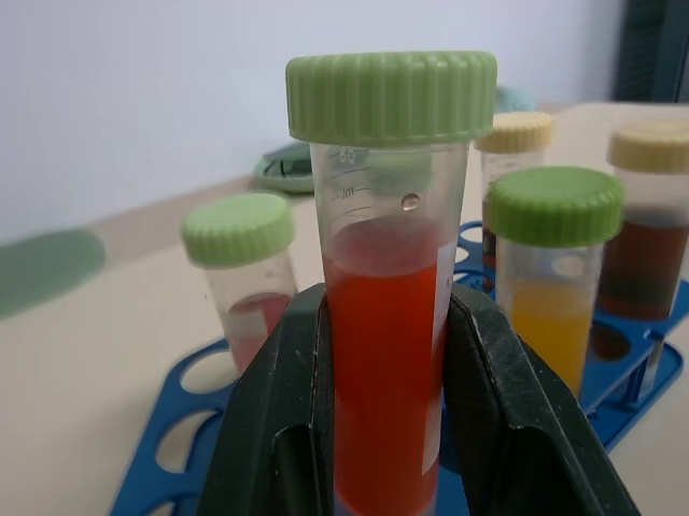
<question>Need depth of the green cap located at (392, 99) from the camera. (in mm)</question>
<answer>60</answer>
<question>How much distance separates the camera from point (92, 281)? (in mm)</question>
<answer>380</answer>
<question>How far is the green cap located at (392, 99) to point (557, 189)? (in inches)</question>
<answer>2.9</answer>
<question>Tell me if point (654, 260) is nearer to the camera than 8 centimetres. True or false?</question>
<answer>False</answer>
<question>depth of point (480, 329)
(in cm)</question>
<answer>7.2</answer>
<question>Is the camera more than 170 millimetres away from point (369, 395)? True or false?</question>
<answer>False</answer>
